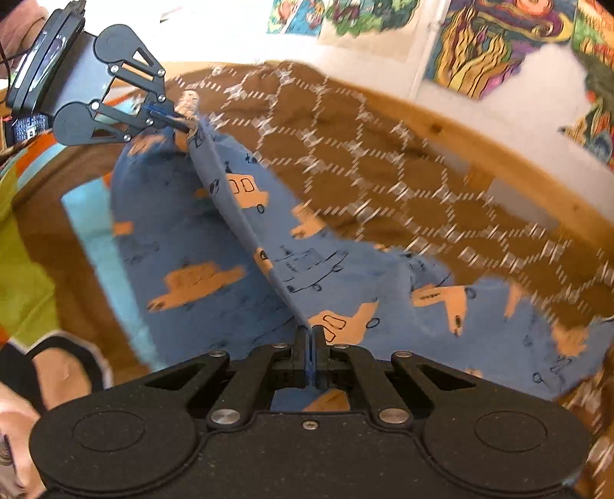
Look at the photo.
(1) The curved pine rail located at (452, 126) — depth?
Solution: I'd estimate 423 mm.
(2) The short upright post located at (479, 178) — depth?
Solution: I'd estimate 423 mm.
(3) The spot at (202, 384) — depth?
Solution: I'd estimate 69 mm.
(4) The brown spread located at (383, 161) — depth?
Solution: I'd estimate 424 mm.
